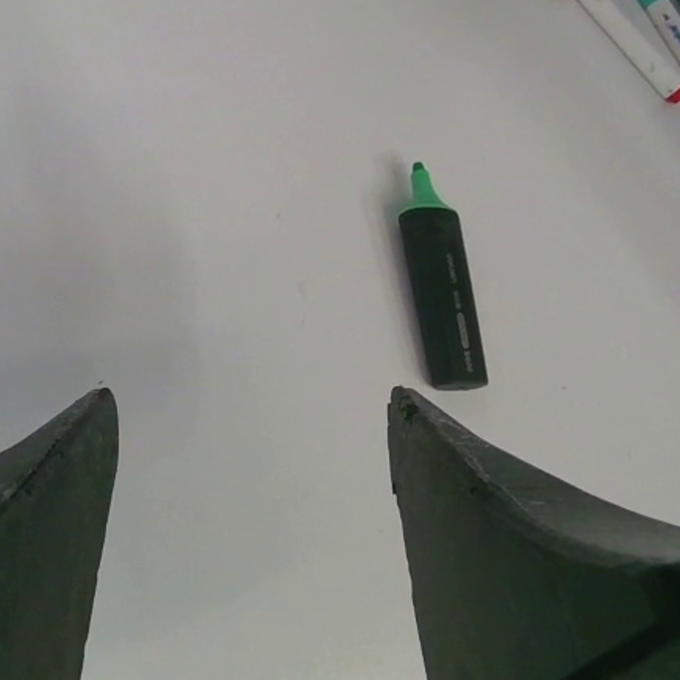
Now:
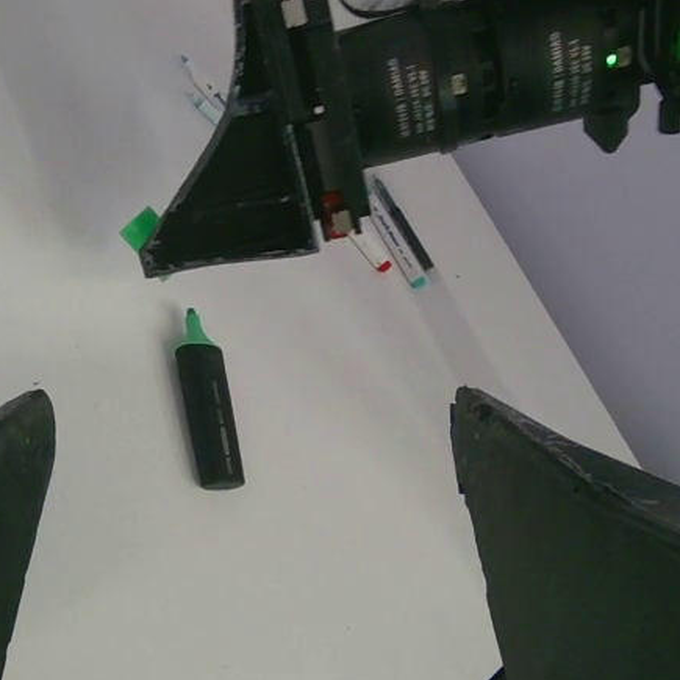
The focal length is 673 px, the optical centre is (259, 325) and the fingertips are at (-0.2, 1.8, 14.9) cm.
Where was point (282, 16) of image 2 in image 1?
out of view
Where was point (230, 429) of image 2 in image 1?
[469, 314]
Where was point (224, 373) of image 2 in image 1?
[461, 243]
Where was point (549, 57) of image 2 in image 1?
out of view
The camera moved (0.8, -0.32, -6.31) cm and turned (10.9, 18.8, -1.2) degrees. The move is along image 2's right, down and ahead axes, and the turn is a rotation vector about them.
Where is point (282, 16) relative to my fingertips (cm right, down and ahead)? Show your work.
Match in image 1: out of view, so can't triangulate
Depth by eye ≈ 23.6 cm
Right of the camera = (x - centre x) * depth / focal length = (282 - 259) * 23.6 / 673 = 0.8 cm
Down from the camera = (y - centre y) * depth / focal length = (16 - 325) * 23.6 / 673 = -10.8 cm
From the fingertips = (right, down, depth) - fingertips = (0.8, -10.8, 23.6) - (-0.2, 1.8, 14.9) = (1.0, -12.6, 8.7) cm
Would the fingertips close on that exact spot? no
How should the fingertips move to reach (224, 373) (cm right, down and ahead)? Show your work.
Match in image 1: (461, 243)
Lens distortion: small, but the point shifts too little to triangulate reliably
Depth by eye ≈ 35.1 cm
Right of the camera = (x - centre x) * depth / focal length = (224 - 259) * 35.1 / 673 = -1.8 cm
Down from the camera = (y - centre y) * depth / focal length = (373 - 325) * 35.1 / 673 = 2.5 cm
From the fingertips = (right, down, depth) - fingertips = (-1.8, 2.5, 35.1) - (-0.2, 1.8, 14.9) = (-1.6, 0.7, 20.2) cm
Would the fingertips close on that exact spot? no
